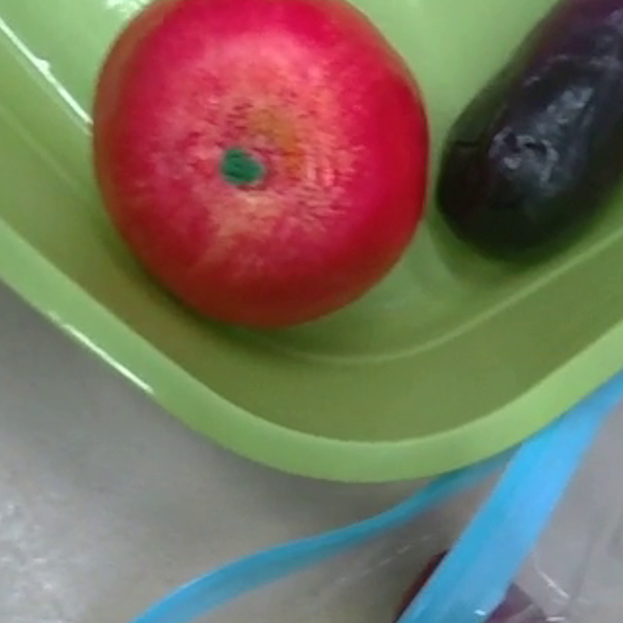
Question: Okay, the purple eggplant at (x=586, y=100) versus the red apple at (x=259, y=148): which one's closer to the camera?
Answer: red apple

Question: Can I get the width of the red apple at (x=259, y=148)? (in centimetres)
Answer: 6.7

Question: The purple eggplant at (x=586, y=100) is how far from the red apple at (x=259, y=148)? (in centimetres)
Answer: 8.6

